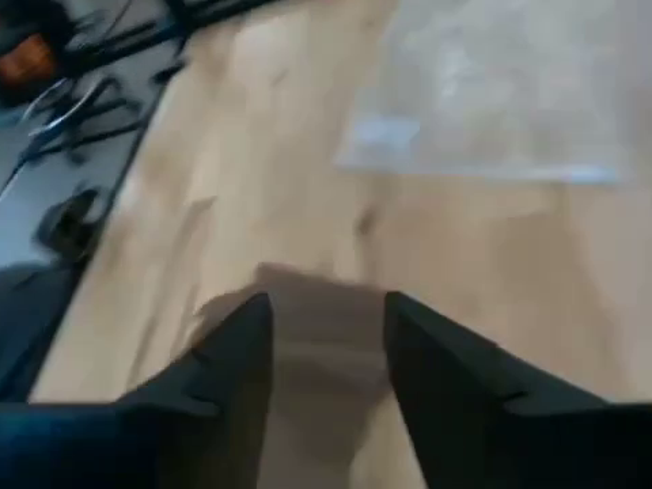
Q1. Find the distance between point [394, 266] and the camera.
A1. Around 30.0 cm

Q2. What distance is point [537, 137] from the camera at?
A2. Around 32.5 cm

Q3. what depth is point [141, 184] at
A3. Around 46.4 cm

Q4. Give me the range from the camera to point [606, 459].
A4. Around 4.5 cm

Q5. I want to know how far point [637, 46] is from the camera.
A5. Around 34.3 cm

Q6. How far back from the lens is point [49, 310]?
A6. Around 39.2 cm

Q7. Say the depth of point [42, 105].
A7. Around 222.9 cm

